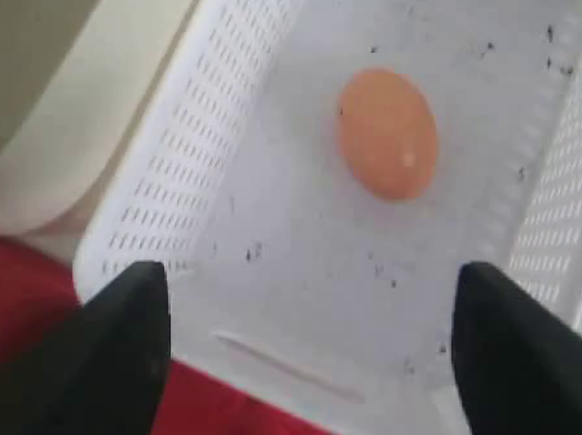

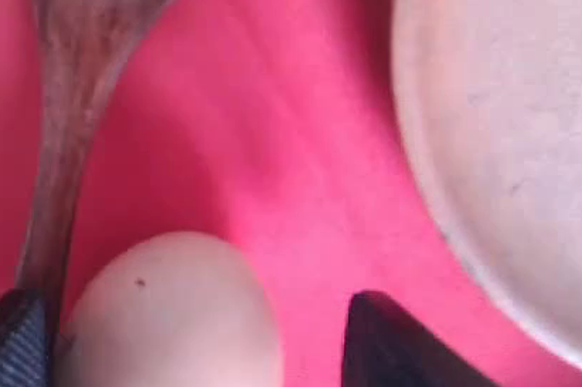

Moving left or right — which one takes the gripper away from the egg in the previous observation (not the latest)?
Left.
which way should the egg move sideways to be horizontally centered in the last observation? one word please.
Right.
